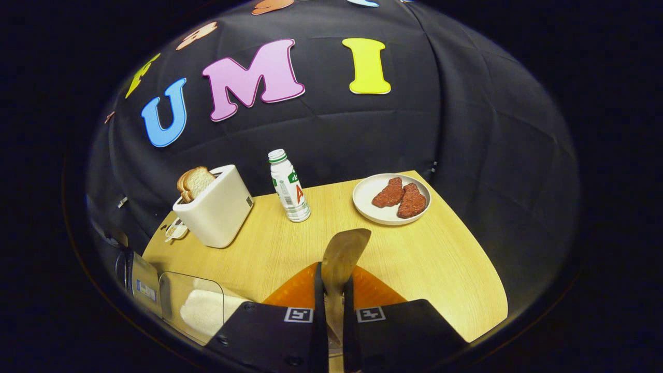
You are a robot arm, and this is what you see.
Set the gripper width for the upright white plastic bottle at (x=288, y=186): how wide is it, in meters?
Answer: 0.059 m
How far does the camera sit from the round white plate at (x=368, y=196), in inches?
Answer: 17.3 in
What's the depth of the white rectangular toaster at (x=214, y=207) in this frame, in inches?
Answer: 13.0 in
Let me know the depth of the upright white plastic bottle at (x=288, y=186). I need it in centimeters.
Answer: 35.9 cm
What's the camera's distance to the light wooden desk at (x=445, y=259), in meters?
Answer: 0.235 m
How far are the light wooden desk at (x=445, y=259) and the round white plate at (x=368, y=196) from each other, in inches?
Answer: 10.6 in
